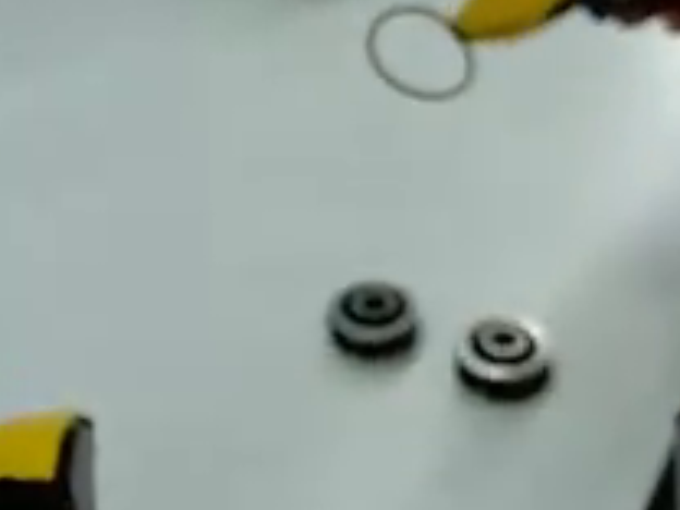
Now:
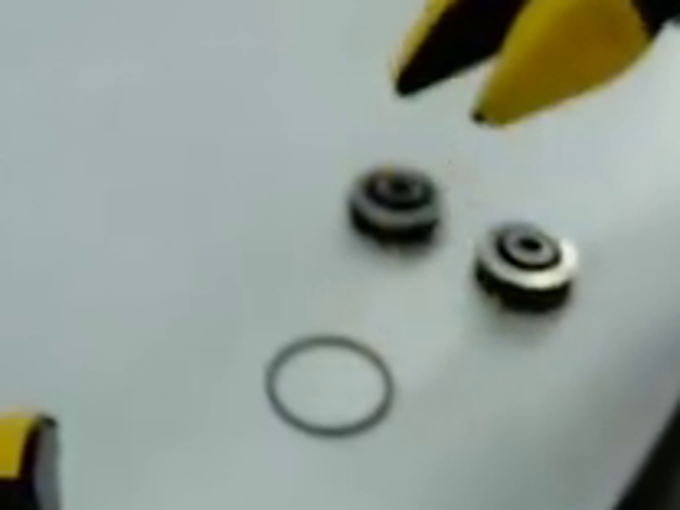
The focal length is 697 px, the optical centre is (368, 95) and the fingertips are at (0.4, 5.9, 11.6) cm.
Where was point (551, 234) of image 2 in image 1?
[522, 326]
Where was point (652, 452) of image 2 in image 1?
[648, 504]
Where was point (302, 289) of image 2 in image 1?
[296, 402]
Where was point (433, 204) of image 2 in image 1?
[407, 313]
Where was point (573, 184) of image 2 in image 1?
[539, 263]
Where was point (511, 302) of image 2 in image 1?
[493, 395]
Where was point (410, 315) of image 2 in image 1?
[399, 421]
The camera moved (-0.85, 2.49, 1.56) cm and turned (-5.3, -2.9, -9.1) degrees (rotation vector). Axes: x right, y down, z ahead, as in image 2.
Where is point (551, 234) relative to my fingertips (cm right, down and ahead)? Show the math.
Same point in image 1: (522, 326)
Lens distortion: too large to triangulate
Estimated depth ≈ 28.6 cm
Right of the camera ≈ 7.8 cm
Down from the camera ≈ 5.9 cm
Offset = (right, down, depth) − fingertips = (7.8, 5.9, 28.6) − (0.4, 5.9, 11.6) = (7.4, 0.0, 17.0) cm
Between the fingers? no
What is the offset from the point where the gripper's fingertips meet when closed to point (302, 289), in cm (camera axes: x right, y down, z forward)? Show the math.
Same point in image 1: (296, 402)
Lens distortion: too large to triangulate
Estimated depth ≈ 27.1 cm
Right of the camera ≈ -2.6 cm
Down from the camera ≈ 7.8 cm
Offset = (right, down, depth) − fingertips = (-2.6, 7.8, 27.1) − (0.4, 5.9, 11.6) = (-3.0, 1.9, 15.5) cm
Between the fingers? no
